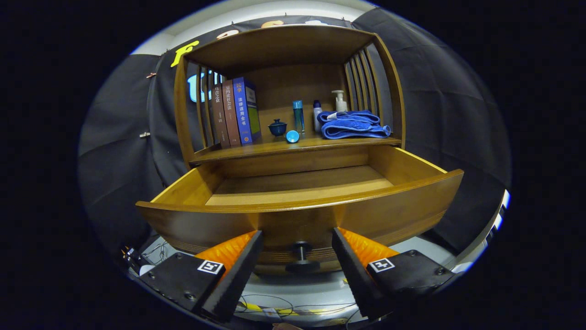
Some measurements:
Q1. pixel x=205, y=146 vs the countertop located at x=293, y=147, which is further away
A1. pixel x=205, y=146

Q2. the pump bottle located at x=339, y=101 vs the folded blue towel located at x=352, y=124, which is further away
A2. pump bottle

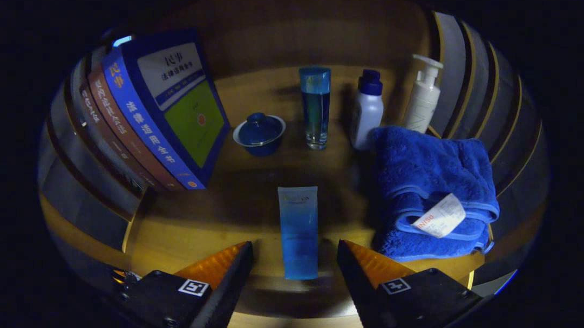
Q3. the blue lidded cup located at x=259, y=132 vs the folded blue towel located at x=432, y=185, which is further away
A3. blue lidded cup

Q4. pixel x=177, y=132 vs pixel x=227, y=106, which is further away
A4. pixel x=227, y=106

